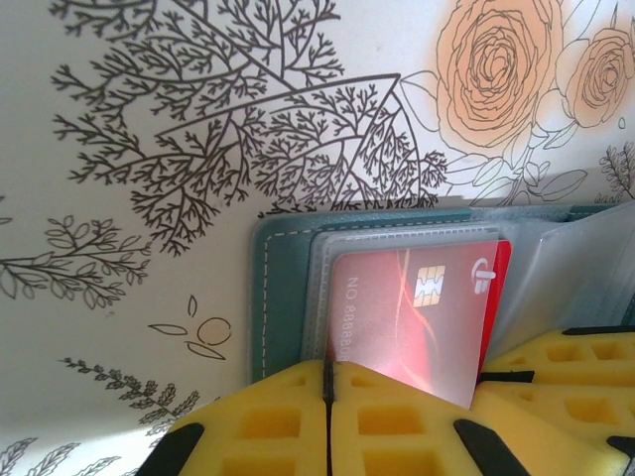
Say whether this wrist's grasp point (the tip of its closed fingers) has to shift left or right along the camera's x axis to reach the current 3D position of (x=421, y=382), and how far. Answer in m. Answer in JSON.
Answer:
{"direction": "right", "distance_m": 0.026}

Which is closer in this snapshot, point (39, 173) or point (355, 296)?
point (39, 173)

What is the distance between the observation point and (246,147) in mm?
73

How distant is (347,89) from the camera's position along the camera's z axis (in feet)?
0.255

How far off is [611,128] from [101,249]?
14.4 cm

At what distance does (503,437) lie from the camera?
0.344 ft

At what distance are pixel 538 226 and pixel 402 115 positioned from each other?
61 mm

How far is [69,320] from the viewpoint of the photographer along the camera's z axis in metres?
0.071

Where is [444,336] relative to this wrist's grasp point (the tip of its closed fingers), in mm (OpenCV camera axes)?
(32, -8, 11)

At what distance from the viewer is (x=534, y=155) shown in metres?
0.108

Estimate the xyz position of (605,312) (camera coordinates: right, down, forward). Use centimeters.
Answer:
(11.2, 2.9, 15.0)

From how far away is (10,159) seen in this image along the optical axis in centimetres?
5.9

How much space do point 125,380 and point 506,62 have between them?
112 millimetres

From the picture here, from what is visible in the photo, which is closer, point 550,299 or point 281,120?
point 281,120

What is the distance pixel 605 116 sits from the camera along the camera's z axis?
115 millimetres

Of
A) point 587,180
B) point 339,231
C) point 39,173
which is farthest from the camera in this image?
point 587,180

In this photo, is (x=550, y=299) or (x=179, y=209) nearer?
(x=179, y=209)

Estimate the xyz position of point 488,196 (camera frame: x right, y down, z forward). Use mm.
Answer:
(46, -12, 106)

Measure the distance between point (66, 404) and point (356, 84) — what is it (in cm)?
8.7

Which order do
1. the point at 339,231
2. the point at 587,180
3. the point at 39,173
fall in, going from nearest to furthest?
the point at 39,173
the point at 339,231
the point at 587,180

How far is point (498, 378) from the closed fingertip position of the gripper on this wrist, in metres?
0.058

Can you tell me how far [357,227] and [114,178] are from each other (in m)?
0.050

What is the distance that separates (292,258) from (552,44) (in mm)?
84

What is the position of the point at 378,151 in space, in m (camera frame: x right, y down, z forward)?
(0.013, -0.019, 0.086)

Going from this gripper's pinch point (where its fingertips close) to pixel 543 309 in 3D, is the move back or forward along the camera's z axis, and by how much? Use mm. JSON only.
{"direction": "forward", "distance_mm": 36}

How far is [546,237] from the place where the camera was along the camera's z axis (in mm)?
116

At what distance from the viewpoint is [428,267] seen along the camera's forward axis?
9.6 centimetres
